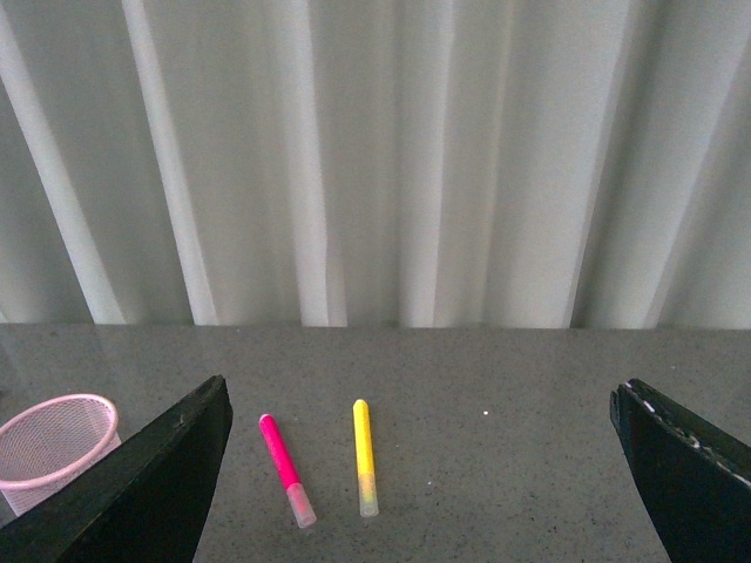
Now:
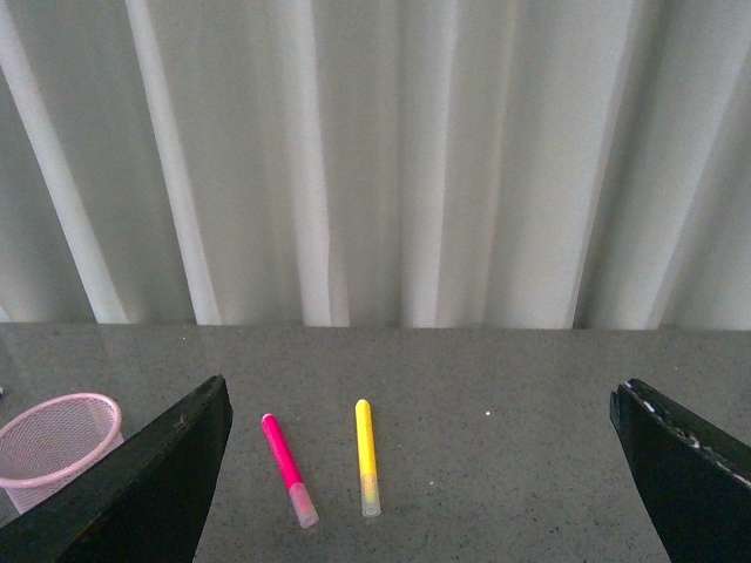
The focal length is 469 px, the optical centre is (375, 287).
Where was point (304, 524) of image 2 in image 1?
[302, 525]
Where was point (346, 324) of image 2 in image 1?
[344, 324]
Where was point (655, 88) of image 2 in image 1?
[652, 87]
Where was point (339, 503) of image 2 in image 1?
[337, 503]
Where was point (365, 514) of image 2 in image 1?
[363, 514]
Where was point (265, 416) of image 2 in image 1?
[263, 417]
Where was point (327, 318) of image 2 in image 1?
[325, 318]
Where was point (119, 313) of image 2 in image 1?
[116, 314]
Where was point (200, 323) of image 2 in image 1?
[197, 323]
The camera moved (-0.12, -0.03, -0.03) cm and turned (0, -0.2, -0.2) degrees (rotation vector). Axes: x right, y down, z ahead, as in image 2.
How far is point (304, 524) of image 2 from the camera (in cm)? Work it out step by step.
Match in image 1: (302, 525)
Lens distortion: small
Corrected for the turn = (302, 525) rotated by (0, 0.2, 0.2) degrees = (303, 525)
Parallax in x = 303 - 304 = -1 px, too small to triangulate
Depth ≈ 38.6 cm
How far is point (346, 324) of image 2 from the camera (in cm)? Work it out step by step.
Match in image 1: (344, 324)
Lens distortion: small
Corrected for the turn = (344, 324) rotated by (0, 0.2, 0.2) degrees = (346, 324)
Parallax in x = 346 - 346 = 0 px, too small to triangulate
Depth ≈ 66.4 cm
